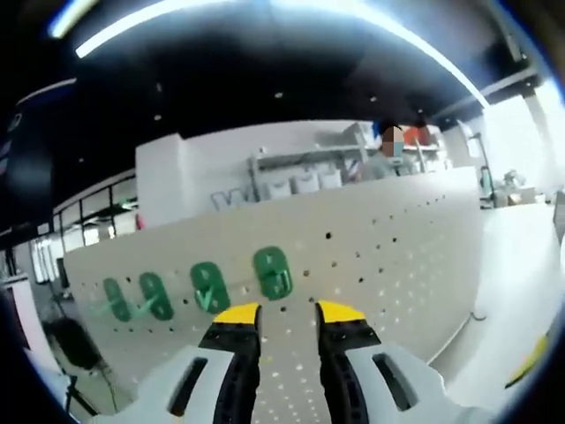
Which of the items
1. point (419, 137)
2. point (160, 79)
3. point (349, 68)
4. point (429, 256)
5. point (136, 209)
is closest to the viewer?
point (429, 256)

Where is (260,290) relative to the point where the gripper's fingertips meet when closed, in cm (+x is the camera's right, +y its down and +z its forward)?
(-1.7, 0.8, 1.6)

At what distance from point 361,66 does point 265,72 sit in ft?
4.160

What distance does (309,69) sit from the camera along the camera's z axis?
1.750 metres

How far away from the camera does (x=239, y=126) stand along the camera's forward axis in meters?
2.490

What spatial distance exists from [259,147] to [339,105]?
1.403 meters

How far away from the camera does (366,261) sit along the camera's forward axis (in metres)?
0.163

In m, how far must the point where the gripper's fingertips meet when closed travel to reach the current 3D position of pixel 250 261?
0.032

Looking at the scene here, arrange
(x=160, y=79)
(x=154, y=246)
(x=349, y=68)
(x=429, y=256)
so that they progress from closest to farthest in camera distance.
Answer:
(x=154, y=246)
(x=429, y=256)
(x=160, y=79)
(x=349, y=68)

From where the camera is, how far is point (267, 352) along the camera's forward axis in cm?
13.9

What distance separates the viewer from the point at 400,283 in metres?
0.174

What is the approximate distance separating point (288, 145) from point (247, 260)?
2.686 m

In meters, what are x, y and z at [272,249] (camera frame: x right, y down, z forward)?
(-0.010, 0.026, 0.143)

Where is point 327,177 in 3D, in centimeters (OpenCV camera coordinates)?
(50.9, -46.2, 220.9)

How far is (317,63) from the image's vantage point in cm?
166.2

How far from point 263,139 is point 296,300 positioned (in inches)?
106.14

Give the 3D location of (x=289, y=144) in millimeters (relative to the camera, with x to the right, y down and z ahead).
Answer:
(59, -1046, 2606)

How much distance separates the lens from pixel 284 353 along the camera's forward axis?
142 millimetres

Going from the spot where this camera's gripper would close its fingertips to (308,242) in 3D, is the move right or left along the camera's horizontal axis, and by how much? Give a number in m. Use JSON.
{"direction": "right", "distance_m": 0.021}

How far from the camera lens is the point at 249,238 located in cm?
13.9

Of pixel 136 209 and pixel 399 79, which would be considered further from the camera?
pixel 136 209

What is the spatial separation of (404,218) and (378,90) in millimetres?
3084

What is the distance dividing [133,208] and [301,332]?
371.9 cm

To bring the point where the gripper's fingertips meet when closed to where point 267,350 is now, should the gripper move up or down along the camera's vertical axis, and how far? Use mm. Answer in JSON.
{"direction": "down", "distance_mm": 72}

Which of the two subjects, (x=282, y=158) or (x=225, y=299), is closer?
(x=225, y=299)

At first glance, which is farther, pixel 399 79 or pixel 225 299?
pixel 399 79

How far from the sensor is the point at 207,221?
5.22 inches
